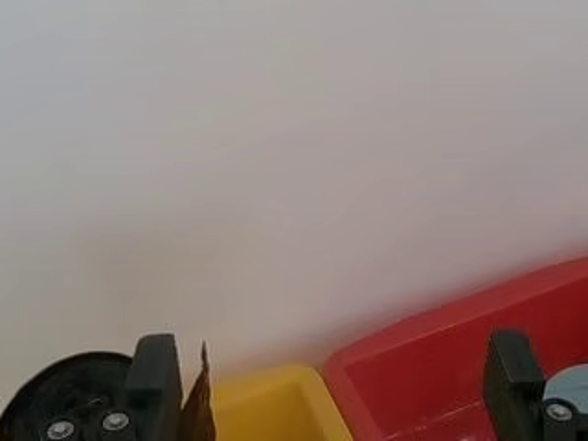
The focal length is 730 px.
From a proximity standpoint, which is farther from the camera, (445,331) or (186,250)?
(445,331)

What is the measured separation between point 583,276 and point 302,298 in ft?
0.51

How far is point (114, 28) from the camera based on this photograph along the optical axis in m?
0.25

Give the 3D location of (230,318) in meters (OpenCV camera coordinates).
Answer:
(-0.030, 0.046, 0.338)

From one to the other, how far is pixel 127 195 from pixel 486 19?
6.50 inches

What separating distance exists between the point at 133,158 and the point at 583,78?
0.705ft

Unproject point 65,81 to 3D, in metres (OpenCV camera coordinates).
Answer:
(-0.078, -0.047, 0.254)

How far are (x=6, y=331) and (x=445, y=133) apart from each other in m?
0.21

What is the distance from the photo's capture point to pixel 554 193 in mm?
380

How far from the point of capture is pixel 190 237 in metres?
0.31

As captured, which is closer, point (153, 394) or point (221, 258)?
point (153, 394)

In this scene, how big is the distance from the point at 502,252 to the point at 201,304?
0.547 feet

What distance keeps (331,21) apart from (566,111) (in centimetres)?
14.0

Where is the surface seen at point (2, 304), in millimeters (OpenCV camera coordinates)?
(-114, 33, 286)

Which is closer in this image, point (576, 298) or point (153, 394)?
point (153, 394)

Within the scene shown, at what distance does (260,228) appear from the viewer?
1.046 feet

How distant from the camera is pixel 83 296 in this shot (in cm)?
29.9

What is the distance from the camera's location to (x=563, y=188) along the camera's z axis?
14.96 inches

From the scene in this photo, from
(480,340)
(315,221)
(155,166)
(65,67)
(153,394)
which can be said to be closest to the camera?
(153,394)

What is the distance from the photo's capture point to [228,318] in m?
0.34

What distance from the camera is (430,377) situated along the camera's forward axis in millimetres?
371

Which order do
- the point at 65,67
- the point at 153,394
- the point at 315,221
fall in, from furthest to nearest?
the point at 315,221, the point at 65,67, the point at 153,394

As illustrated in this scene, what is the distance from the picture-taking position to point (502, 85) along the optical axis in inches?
13.02
